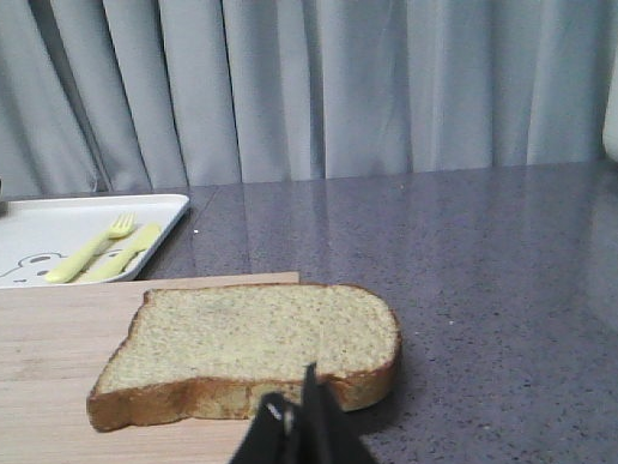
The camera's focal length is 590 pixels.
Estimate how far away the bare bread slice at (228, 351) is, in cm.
28.4
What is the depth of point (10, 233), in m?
0.611
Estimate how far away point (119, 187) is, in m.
0.787
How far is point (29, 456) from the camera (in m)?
0.250
